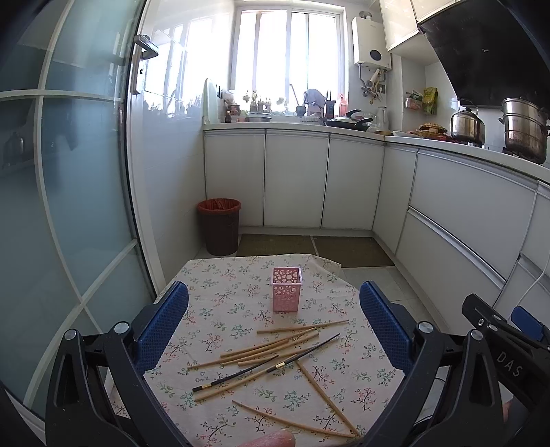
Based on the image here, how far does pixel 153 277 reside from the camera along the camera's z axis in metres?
0.55

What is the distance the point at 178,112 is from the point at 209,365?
3.367 ft

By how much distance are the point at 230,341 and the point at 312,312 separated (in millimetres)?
233

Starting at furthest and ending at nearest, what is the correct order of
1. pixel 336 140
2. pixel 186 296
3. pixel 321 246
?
1. pixel 321 246
2. pixel 336 140
3. pixel 186 296

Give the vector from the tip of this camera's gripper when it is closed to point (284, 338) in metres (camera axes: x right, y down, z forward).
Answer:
(0.020, 0.233, 0.319)

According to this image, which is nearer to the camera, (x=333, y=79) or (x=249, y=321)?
(x=249, y=321)

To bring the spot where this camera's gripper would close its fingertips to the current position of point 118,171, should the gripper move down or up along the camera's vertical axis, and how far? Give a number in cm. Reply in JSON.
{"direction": "up", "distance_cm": 16.4}

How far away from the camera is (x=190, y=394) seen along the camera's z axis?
0.955ft

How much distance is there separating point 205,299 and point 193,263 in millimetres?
201

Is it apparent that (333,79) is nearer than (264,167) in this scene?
No

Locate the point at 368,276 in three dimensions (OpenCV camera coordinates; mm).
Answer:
(534, 293, 1115)

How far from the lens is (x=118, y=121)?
355 mm

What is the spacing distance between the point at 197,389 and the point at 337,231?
1.40 metres

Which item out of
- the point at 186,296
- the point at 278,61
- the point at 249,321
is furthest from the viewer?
the point at 278,61

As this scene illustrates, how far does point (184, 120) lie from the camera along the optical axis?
930 millimetres

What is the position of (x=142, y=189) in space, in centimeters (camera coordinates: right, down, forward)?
(-36.6, -9.8, 49.5)

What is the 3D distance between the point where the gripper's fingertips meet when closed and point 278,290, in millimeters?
397

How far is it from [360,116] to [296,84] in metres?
0.72

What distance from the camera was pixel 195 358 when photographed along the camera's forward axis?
37.9 cm

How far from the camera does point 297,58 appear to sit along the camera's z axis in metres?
1.57

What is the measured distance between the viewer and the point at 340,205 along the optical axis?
1427 millimetres

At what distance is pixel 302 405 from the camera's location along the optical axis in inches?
11.48

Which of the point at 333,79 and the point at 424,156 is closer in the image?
the point at 424,156

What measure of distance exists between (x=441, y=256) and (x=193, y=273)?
101.9 cm

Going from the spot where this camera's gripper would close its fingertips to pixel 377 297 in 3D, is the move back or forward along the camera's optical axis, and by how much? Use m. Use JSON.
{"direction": "back", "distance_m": 0.038}

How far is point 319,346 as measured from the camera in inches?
16.76

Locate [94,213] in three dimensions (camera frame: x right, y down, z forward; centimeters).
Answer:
(-38.0, -2.6, 32.2)
